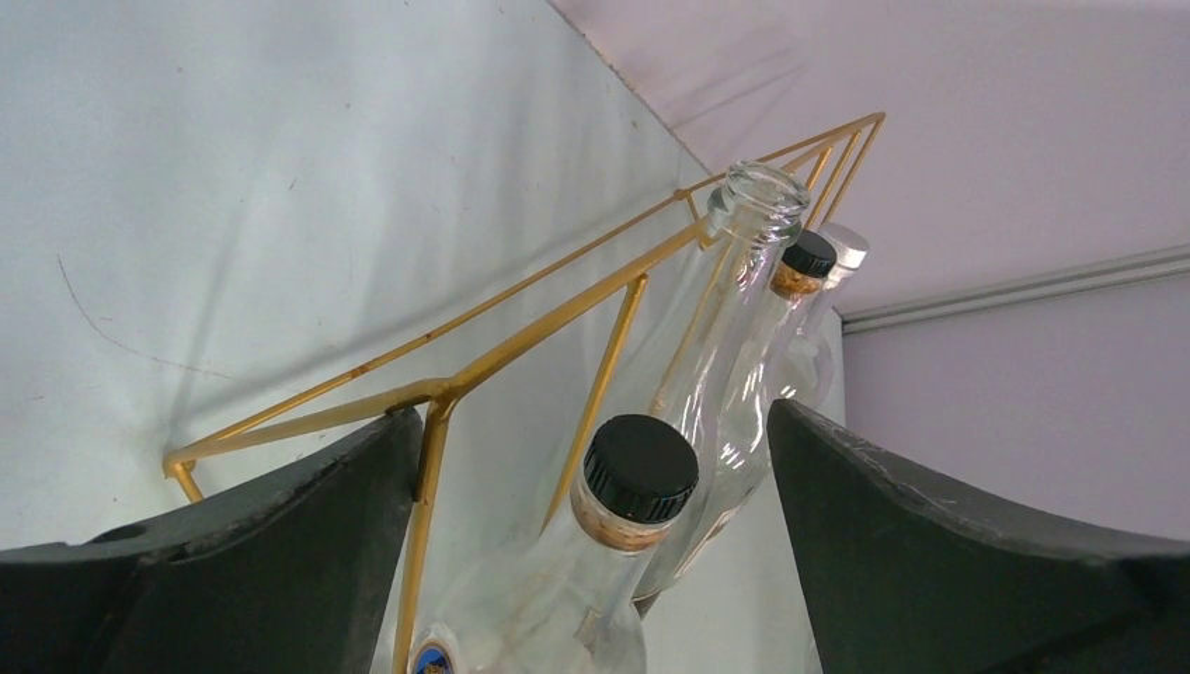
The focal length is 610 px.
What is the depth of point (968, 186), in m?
0.706
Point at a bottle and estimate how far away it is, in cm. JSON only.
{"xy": [741, 466], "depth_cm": 34.2}
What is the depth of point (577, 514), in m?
0.158
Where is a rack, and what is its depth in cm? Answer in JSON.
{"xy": [816, 160], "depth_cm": 69.6}
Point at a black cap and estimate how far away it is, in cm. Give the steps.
Pixel: (642, 462)
Opposite edges: (591, 444), (689, 493)
Size in the image = sqrt((689 - 591)^2 + (493 - 444)^2) = 110 px
True size ≈ 2.7 cm
Distance = focal length * true size / size in the image = 610 * 2.7 / 110 = 15.0 cm
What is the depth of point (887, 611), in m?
0.088
